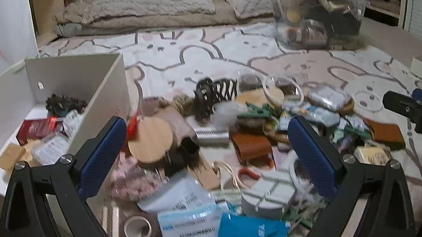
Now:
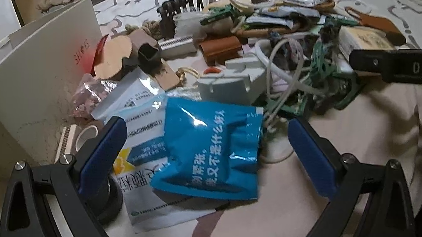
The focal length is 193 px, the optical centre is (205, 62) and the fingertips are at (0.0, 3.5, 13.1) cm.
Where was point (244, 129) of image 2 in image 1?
out of view
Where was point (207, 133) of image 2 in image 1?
out of view
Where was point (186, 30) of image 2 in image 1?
[222, 122]
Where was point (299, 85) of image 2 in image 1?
[318, 205]
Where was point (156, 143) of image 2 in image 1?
out of view
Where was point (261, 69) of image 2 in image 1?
[291, 188]
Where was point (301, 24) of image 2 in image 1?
[324, 131]
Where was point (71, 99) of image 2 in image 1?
[107, 176]
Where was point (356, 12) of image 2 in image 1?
[370, 122]
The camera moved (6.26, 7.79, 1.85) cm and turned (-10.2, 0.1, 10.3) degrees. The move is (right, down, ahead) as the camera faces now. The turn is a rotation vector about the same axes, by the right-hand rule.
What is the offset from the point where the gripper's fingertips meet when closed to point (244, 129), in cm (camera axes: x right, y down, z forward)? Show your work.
In image 1: out of view, so can't triangulate
Estimated depth ≈ 11.6 cm
Right of the camera ≈ 2.5 cm
Down from the camera ≈ 4.2 cm
Offset = (right, down, depth) − fingertips = (2.5, 4.2, 11.6) − (0.0, 3.5, 13.1) = (2.5, 0.7, -1.5) cm
Between the fingers? maybe
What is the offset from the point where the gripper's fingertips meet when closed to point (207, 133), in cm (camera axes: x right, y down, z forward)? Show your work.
In image 1: out of view, so can't triangulate
Estimated depth ≈ 11.0 cm
Right of the camera ≈ 0.1 cm
Down from the camera ≈ 4.2 cm
Offset = (right, down, depth) − fingertips = (0.1, 4.2, 11.0) − (0.0, 3.5, 13.1) = (0.1, 0.7, -2.1) cm
Between the fingers? yes
